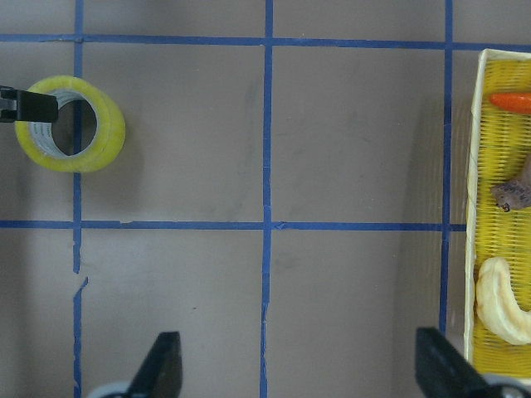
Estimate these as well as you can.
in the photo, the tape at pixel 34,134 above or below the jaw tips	above
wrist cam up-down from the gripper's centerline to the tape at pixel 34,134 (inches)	up by 4
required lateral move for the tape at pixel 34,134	left
